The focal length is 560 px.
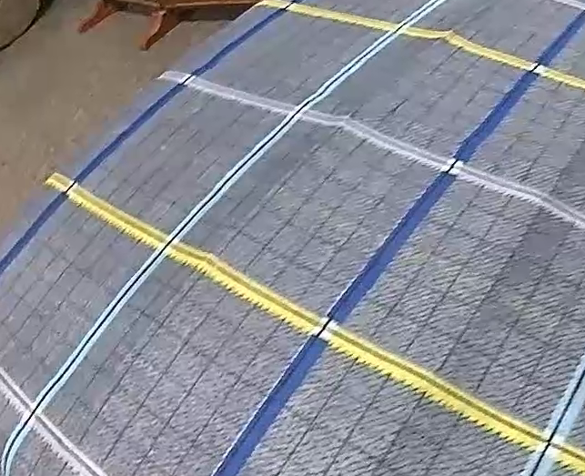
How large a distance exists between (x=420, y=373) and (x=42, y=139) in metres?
1.724

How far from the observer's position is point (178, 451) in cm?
21.7

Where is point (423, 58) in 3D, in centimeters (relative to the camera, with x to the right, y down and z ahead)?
(7.8, -11.8, 34.6)

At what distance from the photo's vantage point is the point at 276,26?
410 mm

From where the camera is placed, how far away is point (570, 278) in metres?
0.222

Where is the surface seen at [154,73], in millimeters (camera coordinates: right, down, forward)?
(-458, -521, 1695)

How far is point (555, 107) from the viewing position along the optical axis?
293 millimetres

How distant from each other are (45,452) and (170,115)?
221 mm

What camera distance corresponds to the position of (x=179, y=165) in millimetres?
329

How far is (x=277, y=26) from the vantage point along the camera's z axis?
1.345 ft

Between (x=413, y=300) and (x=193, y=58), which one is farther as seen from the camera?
(x=193, y=58)

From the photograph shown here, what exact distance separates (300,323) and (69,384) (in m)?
0.119

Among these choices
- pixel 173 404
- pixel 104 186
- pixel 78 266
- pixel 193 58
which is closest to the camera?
pixel 173 404

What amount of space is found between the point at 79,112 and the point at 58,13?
1.070 metres

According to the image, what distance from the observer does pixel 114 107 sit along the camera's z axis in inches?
64.31

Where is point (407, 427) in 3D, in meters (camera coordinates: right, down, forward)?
(0.042, 0.071, 0.199)

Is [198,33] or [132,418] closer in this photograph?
[132,418]

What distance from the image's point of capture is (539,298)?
8.63 inches

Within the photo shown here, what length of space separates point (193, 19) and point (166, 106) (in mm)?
1655

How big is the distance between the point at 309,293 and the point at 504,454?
0.359ft

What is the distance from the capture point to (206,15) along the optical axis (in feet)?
5.958

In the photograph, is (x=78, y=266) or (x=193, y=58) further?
(x=193, y=58)

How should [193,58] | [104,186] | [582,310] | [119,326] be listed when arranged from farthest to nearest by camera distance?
1. [193,58]
2. [104,186]
3. [119,326]
4. [582,310]
